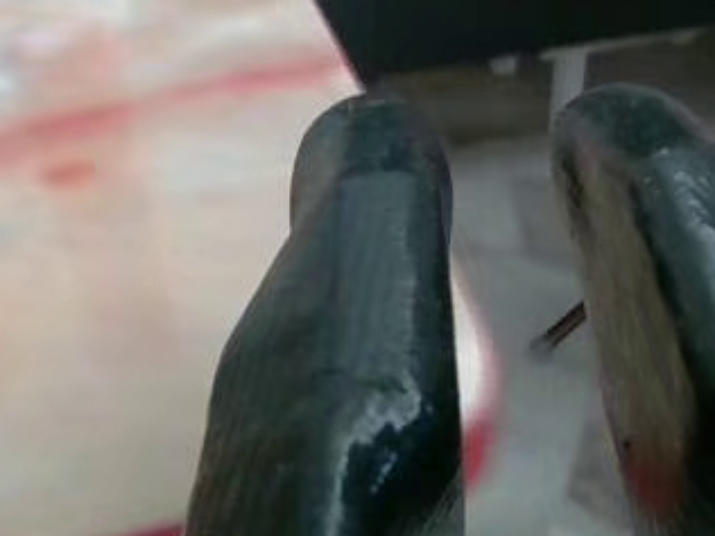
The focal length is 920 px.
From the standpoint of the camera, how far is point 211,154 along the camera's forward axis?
0.209 m

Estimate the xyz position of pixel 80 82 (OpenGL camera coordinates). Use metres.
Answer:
(-0.074, 0.050, -0.238)

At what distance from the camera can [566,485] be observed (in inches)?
41.44

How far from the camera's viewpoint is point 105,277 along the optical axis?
0.180 meters

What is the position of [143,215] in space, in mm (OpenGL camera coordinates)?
(-46, 11, -193)

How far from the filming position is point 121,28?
0.262 meters

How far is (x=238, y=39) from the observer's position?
254 mm

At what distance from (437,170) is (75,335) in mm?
104

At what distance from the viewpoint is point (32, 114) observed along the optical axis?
0.227 meters

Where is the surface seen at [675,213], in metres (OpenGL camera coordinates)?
(0.025, 0.004, -0.069)

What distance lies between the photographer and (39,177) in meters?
0.206

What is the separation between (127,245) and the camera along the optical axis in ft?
0.613

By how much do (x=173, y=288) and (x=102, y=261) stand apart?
0.018 meters

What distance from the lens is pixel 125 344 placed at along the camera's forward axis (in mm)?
167
